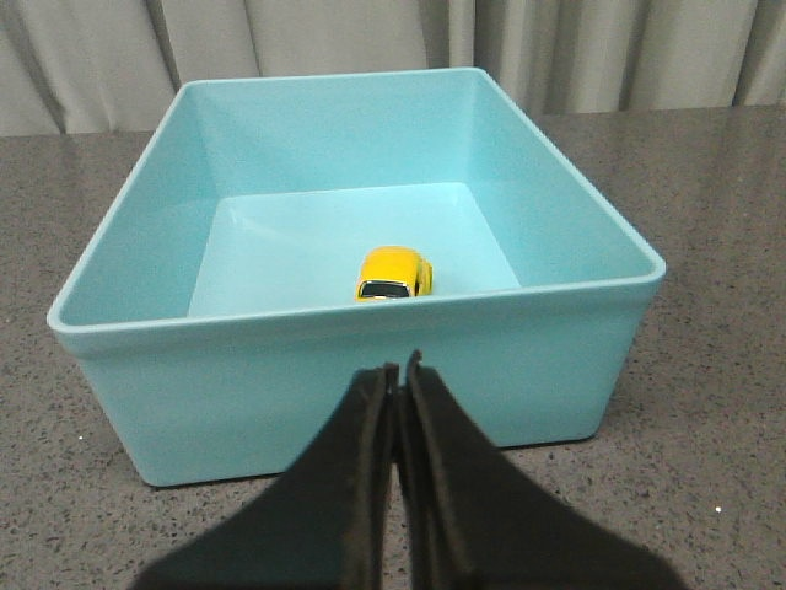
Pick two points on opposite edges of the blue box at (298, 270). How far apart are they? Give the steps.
Actual size ≈ 24.0 cm
Edges: (55, 298), (637, 232)
Apparent size = √((637 − 55)² + (298 − 232)²) = 586 px
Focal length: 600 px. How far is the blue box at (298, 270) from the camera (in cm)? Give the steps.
Depth = focal length × actual size ÷ apparent size = 600 × 24.0 ÷ 586 = 24.6 cm
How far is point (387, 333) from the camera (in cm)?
23.2
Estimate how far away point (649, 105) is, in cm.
73.4
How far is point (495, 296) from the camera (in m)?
0.228
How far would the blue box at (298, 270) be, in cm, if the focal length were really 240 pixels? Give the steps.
Depth = focal length × actual size ÷ apparent size = 240 × 24.0 ÷ 586 = 9.8 cm
